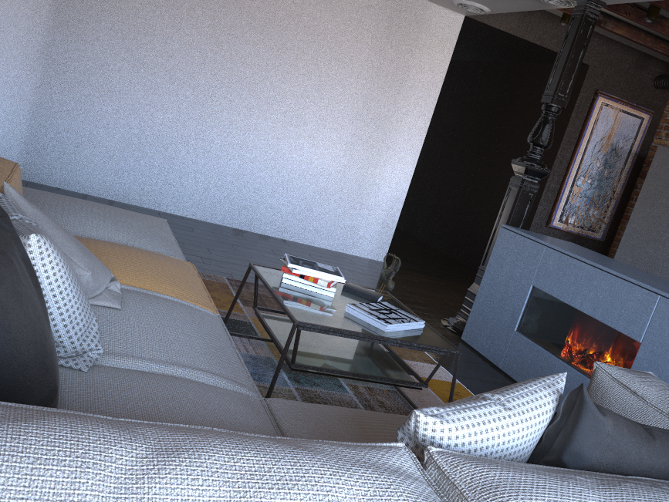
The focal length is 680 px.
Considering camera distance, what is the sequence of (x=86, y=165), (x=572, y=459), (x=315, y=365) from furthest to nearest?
(x=86, y=165), (x=315, y=365), (x=572, y=459)

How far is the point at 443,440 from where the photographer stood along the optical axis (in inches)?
50.5

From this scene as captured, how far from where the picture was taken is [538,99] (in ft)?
24.8

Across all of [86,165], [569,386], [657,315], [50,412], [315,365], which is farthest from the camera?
[86,165]

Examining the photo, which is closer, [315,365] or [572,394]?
[572,394]

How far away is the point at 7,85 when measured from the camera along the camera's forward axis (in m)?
5.21

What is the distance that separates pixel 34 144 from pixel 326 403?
147 inches

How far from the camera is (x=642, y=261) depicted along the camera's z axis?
20.8 feet

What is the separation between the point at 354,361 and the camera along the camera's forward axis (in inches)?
117

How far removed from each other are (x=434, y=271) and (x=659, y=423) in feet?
16.8

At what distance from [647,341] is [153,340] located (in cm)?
246

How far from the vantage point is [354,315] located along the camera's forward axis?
289 cm

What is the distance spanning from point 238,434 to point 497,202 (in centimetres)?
711

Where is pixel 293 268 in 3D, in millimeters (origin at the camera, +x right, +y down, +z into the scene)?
(-182, 79, 3031)

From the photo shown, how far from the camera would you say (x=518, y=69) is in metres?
8.00

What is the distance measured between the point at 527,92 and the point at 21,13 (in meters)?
5.25

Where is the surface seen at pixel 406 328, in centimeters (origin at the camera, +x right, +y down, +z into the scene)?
(30, 33, 292)

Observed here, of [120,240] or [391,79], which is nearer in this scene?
[120,240]

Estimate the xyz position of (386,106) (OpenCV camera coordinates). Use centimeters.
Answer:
(48, -133, 632)

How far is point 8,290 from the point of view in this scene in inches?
50.7

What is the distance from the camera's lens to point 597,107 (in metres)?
7.03

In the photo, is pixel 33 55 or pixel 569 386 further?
pixel 33 55

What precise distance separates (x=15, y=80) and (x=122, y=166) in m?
1.03
